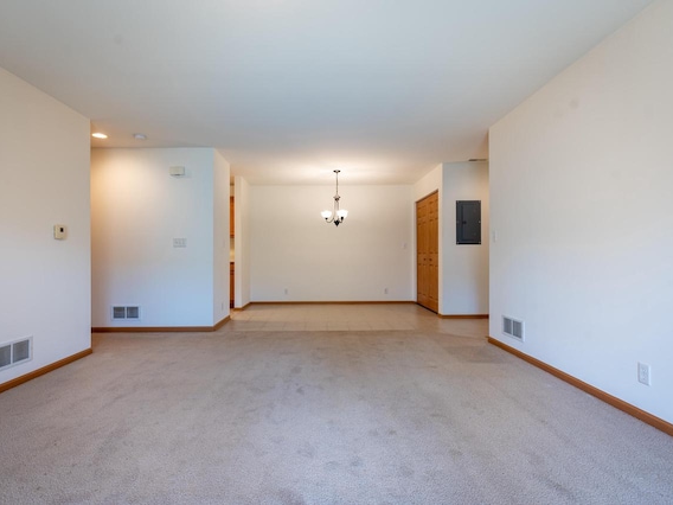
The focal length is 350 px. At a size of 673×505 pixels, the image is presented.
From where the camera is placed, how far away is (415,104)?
11.4 ft

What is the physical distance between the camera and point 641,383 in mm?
2327

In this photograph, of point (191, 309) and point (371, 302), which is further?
point (371, 302)

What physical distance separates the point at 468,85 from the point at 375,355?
2.75 meters

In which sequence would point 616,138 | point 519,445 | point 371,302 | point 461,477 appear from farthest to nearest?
point 371,302
point 616,138
point 519,445
point 461,477

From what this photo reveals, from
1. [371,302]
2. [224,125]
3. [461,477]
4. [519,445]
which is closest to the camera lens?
[461,477]

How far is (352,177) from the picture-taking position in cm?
676

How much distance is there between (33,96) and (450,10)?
3.50 meters

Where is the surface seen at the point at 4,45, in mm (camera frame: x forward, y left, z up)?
(2374, 2385, 1483)

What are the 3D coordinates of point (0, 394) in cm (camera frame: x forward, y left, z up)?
(258, 262, -110)

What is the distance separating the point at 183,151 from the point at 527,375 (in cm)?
487

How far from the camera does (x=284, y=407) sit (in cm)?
243

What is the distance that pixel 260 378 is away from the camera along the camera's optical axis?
9.80 ft

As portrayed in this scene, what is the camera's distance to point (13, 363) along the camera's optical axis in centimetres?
275

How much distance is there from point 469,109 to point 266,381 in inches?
131

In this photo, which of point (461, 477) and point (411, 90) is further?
point (411, 90)

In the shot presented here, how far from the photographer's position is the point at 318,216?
24.9 ft

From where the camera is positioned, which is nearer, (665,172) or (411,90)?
(665,172)

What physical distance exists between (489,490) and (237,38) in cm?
300

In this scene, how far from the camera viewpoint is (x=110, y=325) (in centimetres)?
474

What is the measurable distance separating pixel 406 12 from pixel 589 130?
1.68 m

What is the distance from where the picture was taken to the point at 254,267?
7521 mm

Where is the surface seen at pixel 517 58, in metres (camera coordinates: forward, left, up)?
(2.75, -1.39, 1.50)
